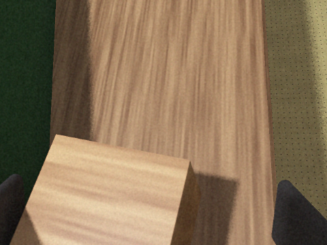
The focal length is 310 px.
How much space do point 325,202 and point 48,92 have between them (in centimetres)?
67.9

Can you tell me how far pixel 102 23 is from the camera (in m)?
0.185

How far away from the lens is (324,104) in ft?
2.522

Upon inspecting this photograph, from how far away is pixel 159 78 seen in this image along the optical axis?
0.529 ft

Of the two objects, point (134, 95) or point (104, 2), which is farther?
point (104, 2)

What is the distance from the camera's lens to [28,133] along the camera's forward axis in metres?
0.139

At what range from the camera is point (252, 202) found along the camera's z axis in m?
0.127

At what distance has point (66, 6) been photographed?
0.649 ft

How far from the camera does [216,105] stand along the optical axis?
0.488 ft

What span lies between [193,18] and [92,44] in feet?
0.193

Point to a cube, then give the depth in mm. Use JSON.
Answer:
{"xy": [109, 197], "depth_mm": 91}

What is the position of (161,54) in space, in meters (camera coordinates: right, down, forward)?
(-0.001, -0.036, 0.168)

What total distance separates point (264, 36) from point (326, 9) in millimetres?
879

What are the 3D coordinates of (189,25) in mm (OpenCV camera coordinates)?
(14, -54, 173)

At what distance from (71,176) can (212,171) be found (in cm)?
6.3

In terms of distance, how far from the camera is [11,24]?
0.143 meters

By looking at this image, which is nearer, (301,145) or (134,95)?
(134,95)
